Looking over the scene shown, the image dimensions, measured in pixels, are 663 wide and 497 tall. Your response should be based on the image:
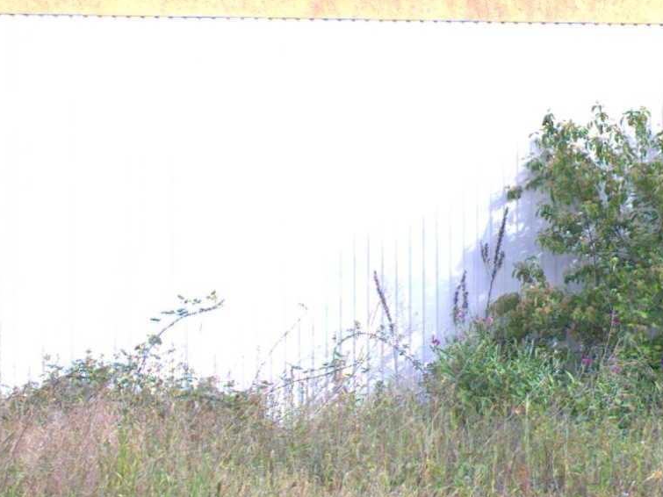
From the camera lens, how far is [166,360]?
16951 millimetres

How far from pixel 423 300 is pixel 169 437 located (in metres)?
2.91

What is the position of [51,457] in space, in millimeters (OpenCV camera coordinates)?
(-1299, 961, 14105)

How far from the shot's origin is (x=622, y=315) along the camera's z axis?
17.4 metres

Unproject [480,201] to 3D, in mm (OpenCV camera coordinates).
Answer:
(886, -278, 17882)

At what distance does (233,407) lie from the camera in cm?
1569

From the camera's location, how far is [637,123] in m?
17.8

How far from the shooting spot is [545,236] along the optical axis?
17.9 meters

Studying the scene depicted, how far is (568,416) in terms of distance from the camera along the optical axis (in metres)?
15.4

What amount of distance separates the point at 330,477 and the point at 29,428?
1562mm

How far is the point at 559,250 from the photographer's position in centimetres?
1795

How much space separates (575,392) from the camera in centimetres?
1631

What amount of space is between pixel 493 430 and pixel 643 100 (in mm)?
3066

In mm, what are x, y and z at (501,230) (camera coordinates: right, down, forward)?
(1015, -105, 17901)

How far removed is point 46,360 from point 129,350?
0.48m

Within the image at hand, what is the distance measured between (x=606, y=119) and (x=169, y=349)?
300cm

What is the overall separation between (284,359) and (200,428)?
1.33 meters

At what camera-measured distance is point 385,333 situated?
17740mm
